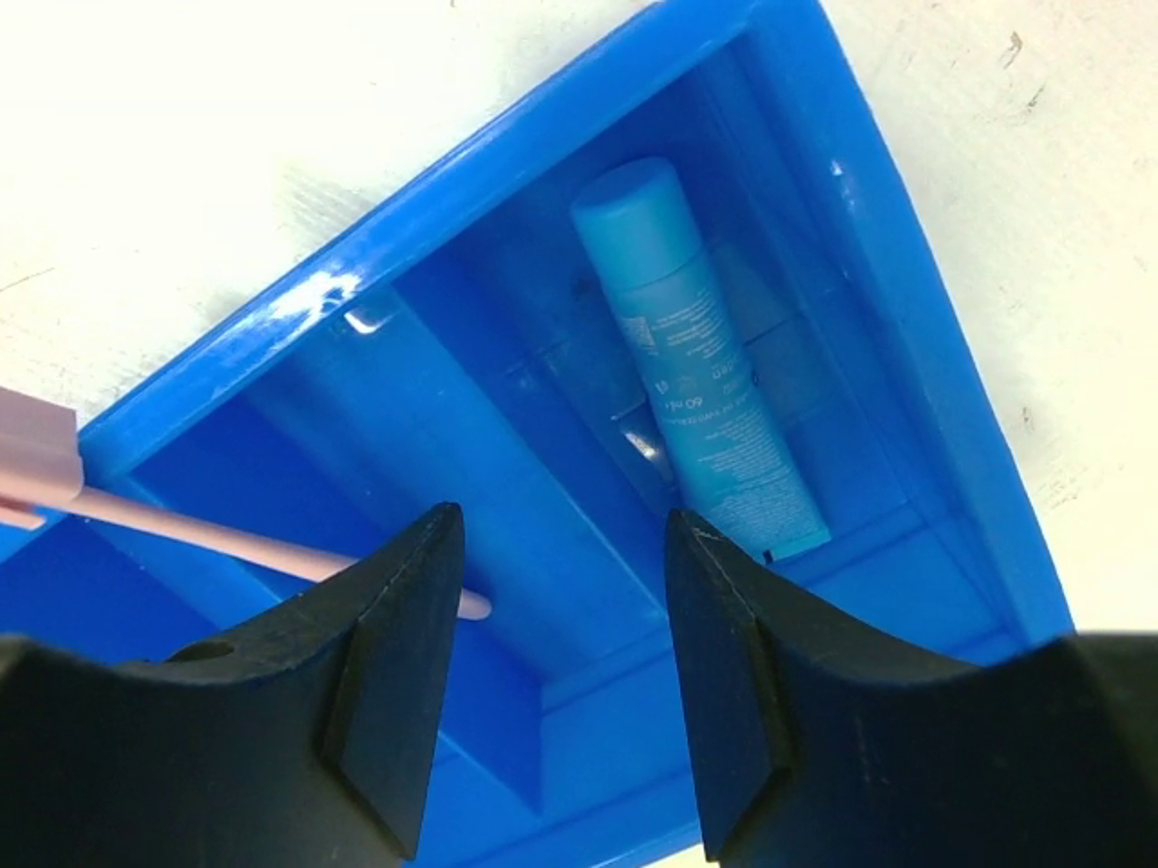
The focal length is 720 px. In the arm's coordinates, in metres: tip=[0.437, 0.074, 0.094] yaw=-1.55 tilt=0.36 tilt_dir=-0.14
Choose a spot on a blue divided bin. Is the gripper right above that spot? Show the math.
Blue divided bin: pixel (467, 311)
Spot straight below the gripper: (548, 357)
Error right in the picture ≈ -0.023 m
Error up in the picture ≈ 0.020 m
Picture right, in the arm's axes = (cos(yaw), sin(yaw)) = (cos(-1.55), sin(-1.55)) = (0.021, -1.000)
Picture up, in the arm's axes = (-sin(yaw), cos(yaw)) = (1.000, 0.021)
Move = error right × picture right + error up × picture up = -0.023 × (0.021, -1.000) + 0.020 × (1.000, 0.021) = (0.020, 0.023) m
New position = tip + move = (0.437, 0.074) + (0.020, 0.023) = (0.457, 0.097) m
Length of the move = √(0.020² + 0.023²) = 0.030 m
Lined up (within 0.02 m)? 0.030 ≥ 0.02, so no
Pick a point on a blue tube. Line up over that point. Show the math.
Blue tube: pixel (634, 217)
Spot straight below the gripper: (548, 357)
Error right in the picture ≈ 0.021 m
Error up in the picture ≈ 0.049 m
Picture right, in the arm's axes = (cos(yaw), sin(yaw)) = (cos(-1.55), sin(-1.55)) = (0.021, -1.000)
Picture up, in the arm's axes = (-sin(yaw), cos(yaw)) = (1.000, 0.021)
Move = error right × picture right + error up × picture up = 0.021 × (0.021, -1.000) + 0.049 × (1.000, 0.021) = (0.049, -0.020) m
New position = tip + move = (0.437, 0.074) + (0.049, -0.020) = (0.486, 0.054) m
Length of the move = √(0.049² + (-0.020)²) = 0.053 m
Already lined up (within 0.02 m)? 0.053 ≥ 0.02, so no
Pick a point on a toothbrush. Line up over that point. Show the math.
Toothbrush: pixel (42, 471)
Spot straight below the gripper: (548, 357)
Error right in the picture ≈ -0.100 m
Error up in the picture ≈ 0.016 m (measured in the arm's xy plane; from this camera angle, the point appears below the landing spot)
Picture right, in the arm's axes = (cos(yaw), sin(yaw)) = (cos(-1.55), sin(-1.55)) = (0.021, -1.000)
Picture up, in the arm's axes = (-sin(yaw), cos(yaw)) = (1.000, 0.021)
Move = error right × picture right + error up × picture up = -0.100 × (0.021, -1.000) + 0.016 × (1.000, 0.021) = (0.014, 0.100) m
New position = tip + move = (0.437, 0.074) + (0.014, 0.100) = (0.451, 0.174) m
Length of the move = √(0.014² + 0.100²) = 0.101 m
Already lined up (within 0.02 m)? 0.101 ≥ 0.02, so no
